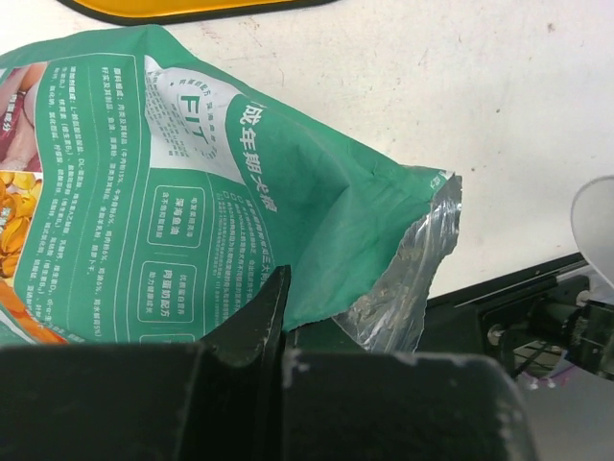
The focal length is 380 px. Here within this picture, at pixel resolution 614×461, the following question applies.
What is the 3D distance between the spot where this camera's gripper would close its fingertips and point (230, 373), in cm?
10.7

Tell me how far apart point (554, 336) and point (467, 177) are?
0.793 feet

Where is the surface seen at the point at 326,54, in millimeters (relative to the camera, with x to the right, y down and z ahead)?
(24, -197, 411)

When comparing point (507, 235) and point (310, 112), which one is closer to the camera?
point (310, 112)

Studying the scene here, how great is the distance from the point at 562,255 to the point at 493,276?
0.414 feet

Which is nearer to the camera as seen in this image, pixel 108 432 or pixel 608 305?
pixel 108 432

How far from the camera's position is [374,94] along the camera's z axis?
0.432 m

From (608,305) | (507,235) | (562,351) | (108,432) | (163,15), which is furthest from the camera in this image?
(562,351)

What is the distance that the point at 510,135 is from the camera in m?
0.495

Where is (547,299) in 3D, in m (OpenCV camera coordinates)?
(0.341, 0.090, 0.525)

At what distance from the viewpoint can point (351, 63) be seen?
421mm

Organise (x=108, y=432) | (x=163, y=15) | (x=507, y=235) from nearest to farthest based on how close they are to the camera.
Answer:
(x=108, y=432) < (x=163, y=15) < (x=507, y=235)

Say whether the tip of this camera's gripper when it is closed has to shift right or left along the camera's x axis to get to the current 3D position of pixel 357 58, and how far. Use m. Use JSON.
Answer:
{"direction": "right", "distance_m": 0.064}

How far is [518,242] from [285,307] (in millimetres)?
517

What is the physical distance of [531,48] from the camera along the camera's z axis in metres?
0.488

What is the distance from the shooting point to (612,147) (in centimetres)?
55.0

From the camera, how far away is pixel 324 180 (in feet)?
0.433

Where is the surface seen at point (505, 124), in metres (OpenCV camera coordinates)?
(0.262, -0.145, 0.490)

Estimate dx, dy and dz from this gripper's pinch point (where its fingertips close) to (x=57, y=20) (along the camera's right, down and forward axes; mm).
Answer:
(-218, -210, 186)

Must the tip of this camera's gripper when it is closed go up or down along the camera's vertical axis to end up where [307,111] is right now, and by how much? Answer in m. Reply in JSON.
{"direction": "up", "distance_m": 0.152}

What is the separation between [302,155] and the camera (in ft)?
0.447

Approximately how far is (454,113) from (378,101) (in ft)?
0.345

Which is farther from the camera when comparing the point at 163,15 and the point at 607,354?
the point at 607,354

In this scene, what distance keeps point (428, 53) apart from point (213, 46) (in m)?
0.250

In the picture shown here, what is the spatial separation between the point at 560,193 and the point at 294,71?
16.30 inches

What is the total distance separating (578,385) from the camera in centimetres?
59.4

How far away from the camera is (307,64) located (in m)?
0.406
